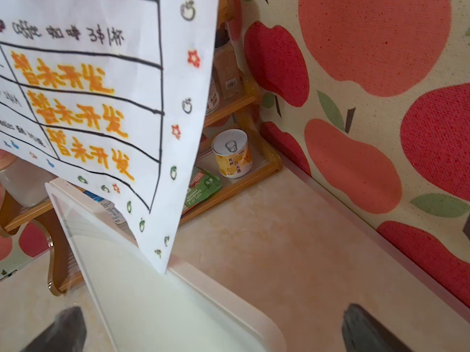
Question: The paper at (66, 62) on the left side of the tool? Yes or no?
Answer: yes

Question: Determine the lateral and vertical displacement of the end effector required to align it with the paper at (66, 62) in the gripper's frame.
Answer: left: 6.0 centimeters; up: 7.6 centimeters

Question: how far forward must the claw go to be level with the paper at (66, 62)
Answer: 5.3 centimeters

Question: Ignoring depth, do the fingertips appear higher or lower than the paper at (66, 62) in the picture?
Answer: lower

